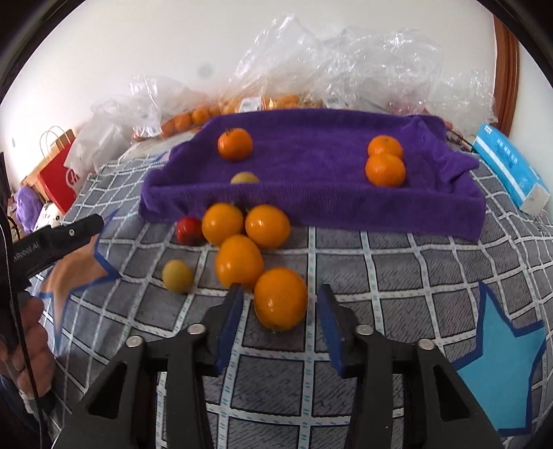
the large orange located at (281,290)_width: 2.9 cm
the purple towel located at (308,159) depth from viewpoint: 23.1 cm
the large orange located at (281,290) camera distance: 11.0 cm
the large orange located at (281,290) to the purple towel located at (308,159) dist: 17.0 cm
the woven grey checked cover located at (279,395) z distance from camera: 8.9 cm
